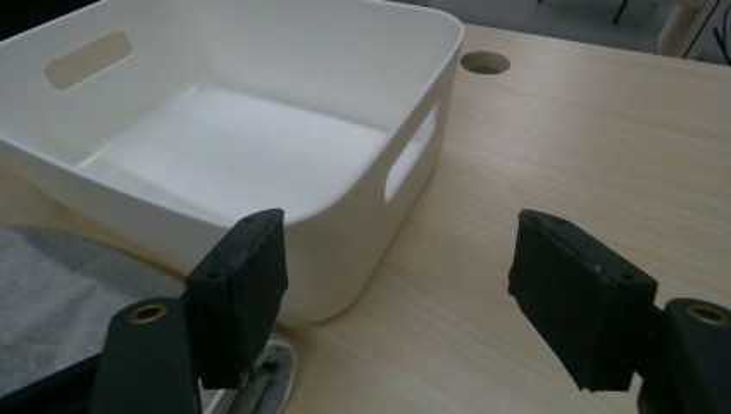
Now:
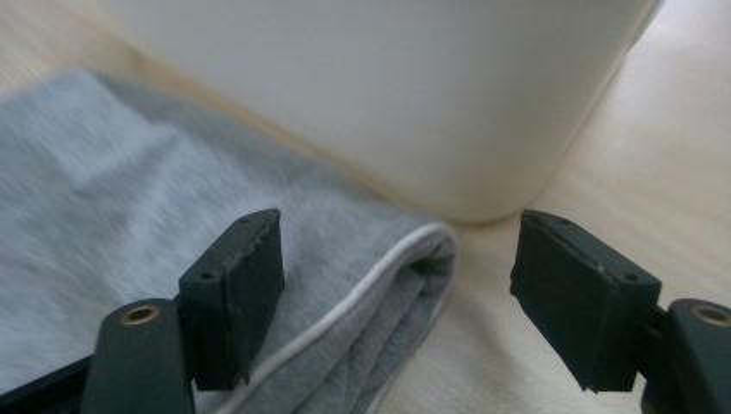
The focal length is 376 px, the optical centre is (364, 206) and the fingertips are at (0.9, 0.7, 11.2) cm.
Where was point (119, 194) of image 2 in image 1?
[47, 338]
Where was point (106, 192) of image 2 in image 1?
[34, 338]
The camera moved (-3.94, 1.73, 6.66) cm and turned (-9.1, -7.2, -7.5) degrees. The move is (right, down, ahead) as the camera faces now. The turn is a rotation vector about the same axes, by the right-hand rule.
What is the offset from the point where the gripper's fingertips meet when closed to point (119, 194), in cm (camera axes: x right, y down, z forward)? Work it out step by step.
Same point in image 1: (47, 338)
Lens distortion: small
Corrected for the turn = (47, 338) rotated by (9.1, 7.2, 7.5) degrees = (120, 231)
Disparity in y = 231 - 194 = 37 px
Pixels from centre = 231 - 206 = 25 px
Depth = (focal length * move down - pixels from centre * move ahead) / disparity = (376 * 1.73 - 25 * 6.66) / 37 = (650.48 - 166.5) / 37 = 483.98 / 37 = 13.1 cm
Right of the camera = (x - centre x) * depth / focal length = (119 - 364) * 13.1 / 376 = -8.5 cm
Down from the camera = (y - centre y) * depth / focal length = (194 - 206) * 13.1 / 376 = -0.4 cm
From the fingertips = (right, down, depth) - fingertips = (-8.5, -0.4, 13.1) - (0.9, 0.7, 11.2) = (-9.4, -1.1, 1.9) cm
Between the fingers? no
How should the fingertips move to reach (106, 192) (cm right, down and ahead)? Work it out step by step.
Same point in image 1: (34, 338)
Lens distortion: small
Corrected for the turn = (34, 338) rotated by (9.1, 7.2, 7.5) degrees = (109, 230)
Disparity in y = 230 - 192 = 38 px
Pixels from centre = 230 - 206 = 24 px
Depth = (focal length * move down - pixels from centre * move ahead) / disparity = (376 * 1.73 - 24 * 6.66) / 38 = (650.48 - 159.84) / 38 = 490.64 / 38 = 12.9 cm
Right of the camera = (x - centre x) * depth / focal length = (106 - 364) * 12.9 / 376 = -8.9 cm
Down from the camera = (y - centre y) * depth / focal length = (192 - 206) * 12.9 / 376 = -0.5 cm
From the fingertips = (right, down, depth) - fingertips = (-8.9, -0.5, 12.9) - (0.9, 0.7, 11.2) = (-9.8, -1.2, 1.7) cm
Between the fingers? no
